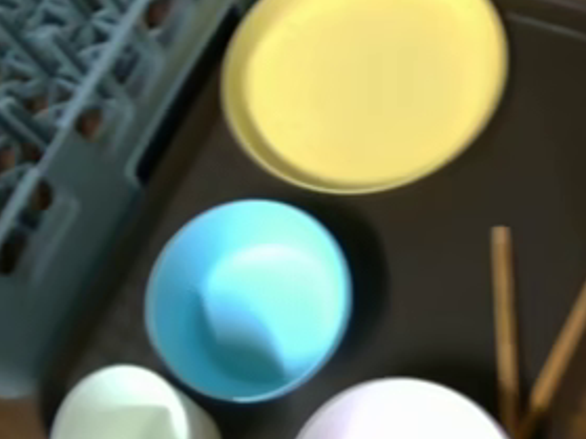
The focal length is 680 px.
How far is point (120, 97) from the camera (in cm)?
42.8
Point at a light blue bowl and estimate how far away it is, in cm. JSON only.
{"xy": [248, 299], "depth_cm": 43.7}
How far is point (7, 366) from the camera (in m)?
0.428
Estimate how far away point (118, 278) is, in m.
0.467
